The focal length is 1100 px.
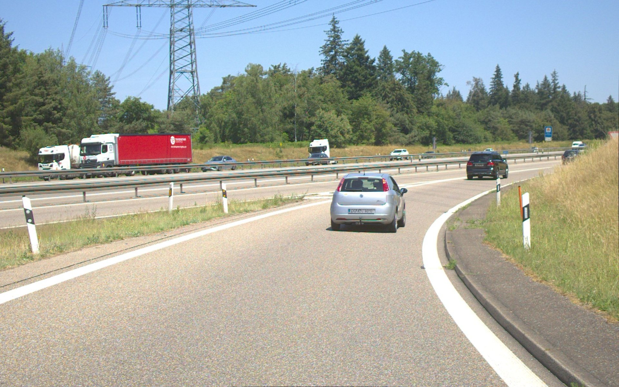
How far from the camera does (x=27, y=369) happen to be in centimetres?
864

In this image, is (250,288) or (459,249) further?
(459,249)

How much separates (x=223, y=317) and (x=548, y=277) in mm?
5415

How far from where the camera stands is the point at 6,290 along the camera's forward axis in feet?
46.4

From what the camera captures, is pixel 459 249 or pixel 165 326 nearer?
pixel 165 326

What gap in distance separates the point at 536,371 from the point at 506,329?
2.56 metres

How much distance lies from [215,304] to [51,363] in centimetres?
443

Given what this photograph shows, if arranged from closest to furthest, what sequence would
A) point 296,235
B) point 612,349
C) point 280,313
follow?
point 612,349, point 280,313, point 296,235

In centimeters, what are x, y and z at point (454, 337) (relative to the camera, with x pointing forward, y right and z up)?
(1112, 148, -148)

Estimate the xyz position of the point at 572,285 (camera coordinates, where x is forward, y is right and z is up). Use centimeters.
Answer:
(1365, 327, -118)

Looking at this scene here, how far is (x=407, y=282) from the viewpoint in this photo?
1675 centimetres

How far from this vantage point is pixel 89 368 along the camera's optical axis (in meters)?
8.71

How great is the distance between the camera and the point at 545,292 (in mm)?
14117

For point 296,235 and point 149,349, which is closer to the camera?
point 149,349

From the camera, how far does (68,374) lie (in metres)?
8.40

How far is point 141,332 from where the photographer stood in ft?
35.5

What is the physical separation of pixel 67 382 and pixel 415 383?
2.63m

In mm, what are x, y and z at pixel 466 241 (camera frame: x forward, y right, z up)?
(24437, 3515, -1128)

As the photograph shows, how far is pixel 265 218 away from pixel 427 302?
19297mm

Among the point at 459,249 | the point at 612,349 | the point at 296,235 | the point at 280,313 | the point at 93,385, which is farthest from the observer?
the point at 296,235

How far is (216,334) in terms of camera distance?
1074 centimetres

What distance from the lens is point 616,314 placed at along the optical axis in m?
11.3

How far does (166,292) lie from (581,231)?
12.4 meters
